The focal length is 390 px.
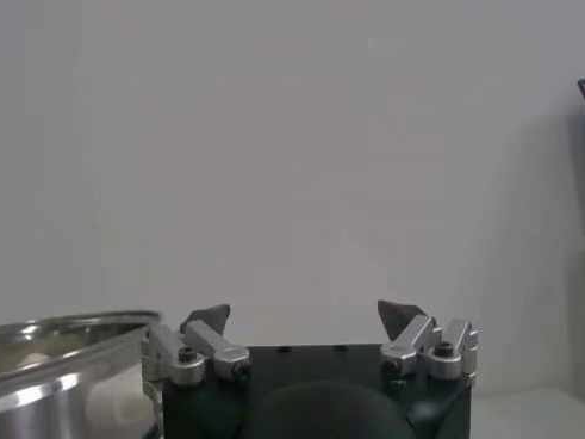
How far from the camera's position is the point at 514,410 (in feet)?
1.680

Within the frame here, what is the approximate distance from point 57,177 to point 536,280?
752mm

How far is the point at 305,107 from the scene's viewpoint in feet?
1.994

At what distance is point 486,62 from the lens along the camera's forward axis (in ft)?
2.029

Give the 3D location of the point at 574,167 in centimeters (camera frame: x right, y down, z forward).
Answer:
(44.1, -8.1, 60.7)

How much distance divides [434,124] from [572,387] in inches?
17.50

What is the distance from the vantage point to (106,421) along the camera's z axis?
8.28 inches

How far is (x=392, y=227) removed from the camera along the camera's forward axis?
595 mm

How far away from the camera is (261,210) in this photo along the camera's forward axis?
1.967 feet

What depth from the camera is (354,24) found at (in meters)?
0.618

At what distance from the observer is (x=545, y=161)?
607 mm

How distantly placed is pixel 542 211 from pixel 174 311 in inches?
23.03

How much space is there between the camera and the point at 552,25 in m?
0.627

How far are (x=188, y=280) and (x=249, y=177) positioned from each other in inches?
7.20

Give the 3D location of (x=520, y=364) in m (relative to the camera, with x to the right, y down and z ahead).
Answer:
(0.341, 0.217, 0.577)

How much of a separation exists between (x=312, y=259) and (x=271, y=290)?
0.257ft

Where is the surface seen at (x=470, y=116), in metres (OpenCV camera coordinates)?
(0.277, -0.160, 0.611)

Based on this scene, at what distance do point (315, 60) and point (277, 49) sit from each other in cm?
6.2
